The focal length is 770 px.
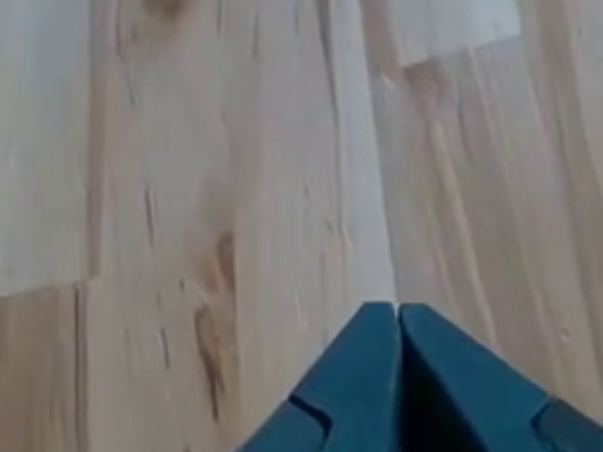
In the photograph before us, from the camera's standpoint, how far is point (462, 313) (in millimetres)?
186

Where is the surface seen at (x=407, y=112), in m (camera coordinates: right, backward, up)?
(0.029, -0.209, 0.031)

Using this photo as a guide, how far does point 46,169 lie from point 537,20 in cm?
15.7

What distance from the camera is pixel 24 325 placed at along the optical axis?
23.5cm

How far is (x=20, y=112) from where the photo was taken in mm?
265

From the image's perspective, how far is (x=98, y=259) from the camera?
9.15 inches

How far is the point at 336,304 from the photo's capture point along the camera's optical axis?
0.20m

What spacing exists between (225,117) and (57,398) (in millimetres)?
94

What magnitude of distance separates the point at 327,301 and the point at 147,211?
0.07 m

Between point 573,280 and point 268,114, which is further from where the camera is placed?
point 268,114

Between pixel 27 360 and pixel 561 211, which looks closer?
pixel 561 211

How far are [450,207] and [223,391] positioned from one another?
0.248 ft

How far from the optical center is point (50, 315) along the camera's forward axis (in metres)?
0.23

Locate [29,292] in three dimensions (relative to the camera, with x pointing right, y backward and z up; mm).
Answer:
(-82, -238, -20)

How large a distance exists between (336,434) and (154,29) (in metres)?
0.21

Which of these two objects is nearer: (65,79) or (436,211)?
(436,211)

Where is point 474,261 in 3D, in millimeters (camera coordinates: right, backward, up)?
(43, -189, -9)

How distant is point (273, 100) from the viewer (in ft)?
0.74

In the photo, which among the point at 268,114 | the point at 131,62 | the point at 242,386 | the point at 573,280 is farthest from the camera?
the point at 131,62

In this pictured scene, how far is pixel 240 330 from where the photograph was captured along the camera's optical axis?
20.7 cm

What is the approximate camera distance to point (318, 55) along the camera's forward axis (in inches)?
8.89

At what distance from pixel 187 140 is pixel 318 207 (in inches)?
1.95

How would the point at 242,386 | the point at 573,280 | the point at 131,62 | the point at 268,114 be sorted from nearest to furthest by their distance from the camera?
the point at 573,280 < the point at 242,386 < the point at 268,114 < the point at 131,62
